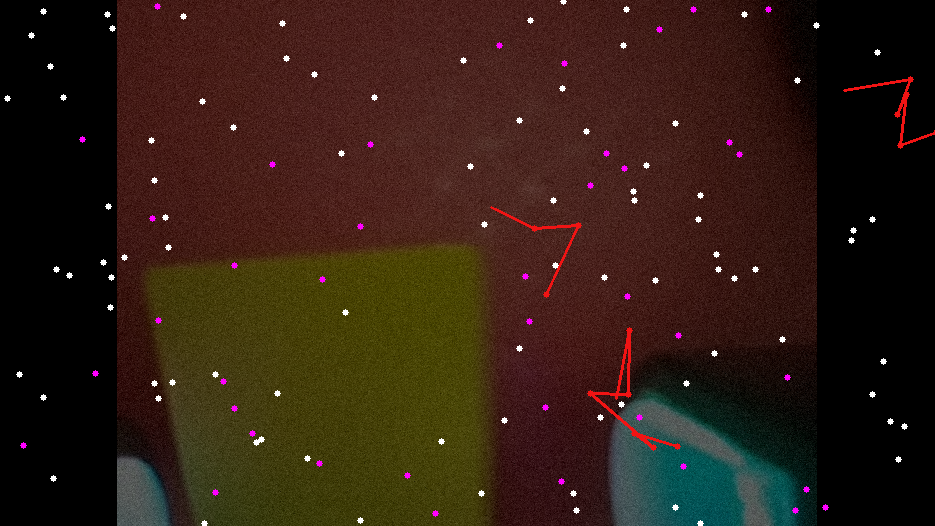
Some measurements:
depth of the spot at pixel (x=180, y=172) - 9.1 cm
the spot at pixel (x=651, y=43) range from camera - 9.9 cm
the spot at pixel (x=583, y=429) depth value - 9.8 cm
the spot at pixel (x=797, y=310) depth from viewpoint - 10.1 cm
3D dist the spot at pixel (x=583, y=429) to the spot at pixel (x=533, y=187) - 3.9 cm
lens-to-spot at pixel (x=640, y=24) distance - 9.8 cm
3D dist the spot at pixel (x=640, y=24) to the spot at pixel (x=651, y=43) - 0.3 cm
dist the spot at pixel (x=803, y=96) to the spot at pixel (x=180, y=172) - 10.0 cm
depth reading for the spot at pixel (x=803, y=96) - 10.0 cm
